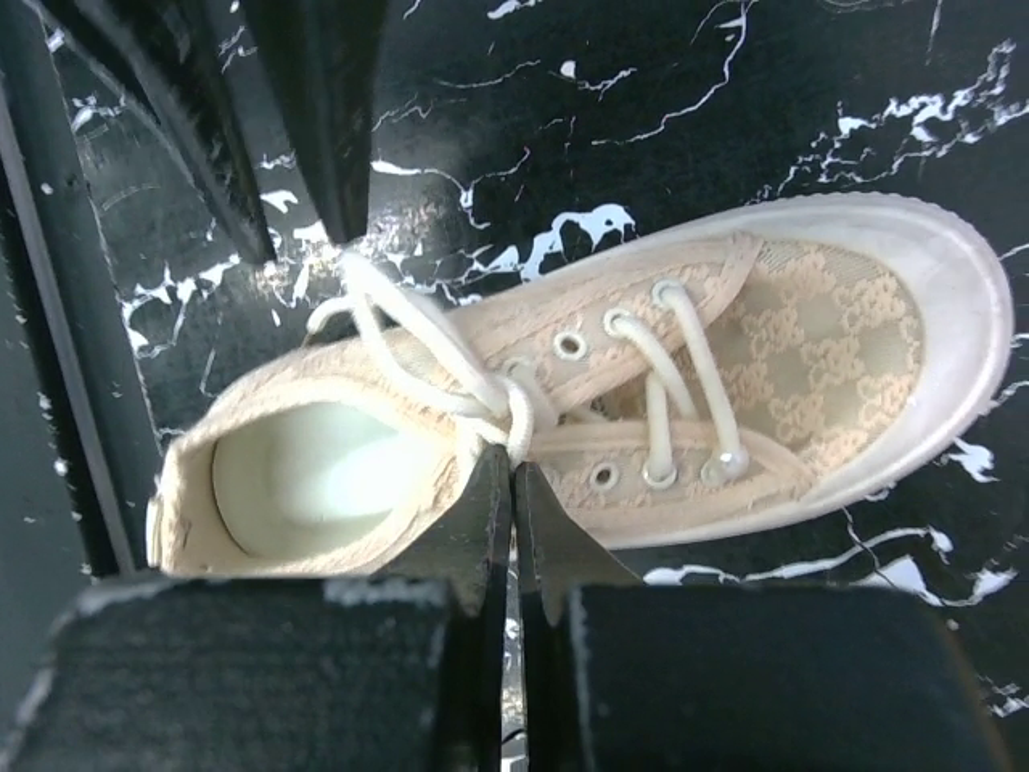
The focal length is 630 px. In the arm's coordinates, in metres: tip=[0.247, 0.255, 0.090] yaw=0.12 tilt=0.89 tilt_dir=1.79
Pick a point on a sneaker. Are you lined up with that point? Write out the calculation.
Sneaker: pixel (774, 386)
Going straight down, the gripper lands at: (542, 448)
Offset right in the picture ≈ 0.071 m
Offset up in the picture ≈ 0.021 m
Picture right, in the arm's axes = (cos(yaw), sin(yaw)) = (cos(0.12), sin(0.12)) = (0.993, 0.120)
Picture up, in the arm's axes = (-sin(yaw), cos(yaw)) = (-0.120, 0.993)
Move = offset right * picture right + offset up * picture up = 0.071 * (0.993, 0.120) + 0.021 * (-0.120, 0.993) = (0.068, 0.029) m
New position = tip + move = (0.247, 0.255) + (0.068, 0.029) = (0.315, 0.284) m
Distance to move = sqrt(0.068^2 + 0.029^2) = 0.074 m
Lined up (within 0.02 m)? 0.074 >= 0.02, so no
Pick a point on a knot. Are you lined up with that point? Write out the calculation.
Knot: pixel (521, 404)
Going straight down, the gripper lands at: (542, 448)
Offset right in the picture ≈ 0.003 m
Offset up in the picture ≈ 0.016 m
Picture right, in the arm's axes = (cos(yaw), sin(yaw)) = (cos(0.12), sin(0.12)) = (0.993, 0.120)
Picture up, in the arm's axes = (-sin(yaw), cos(yaw)) = (-0.120, 0.993)
Move = offset right * picture right + offset up * picture up = 0.003 * (0.993, 0.120) + 0.016 * (-0.120, 0.993) = (0.001, 0.016) m
New position = tip + move = (0.247, 0.255) + (0.001, 0.016) = (0.248, 0.271) m
Distance to move = sqrt(0.001^2 + 0.016^2) = 0.016 m
Lined up (within 0.02 m)? 0.016 < 0.02, so yes
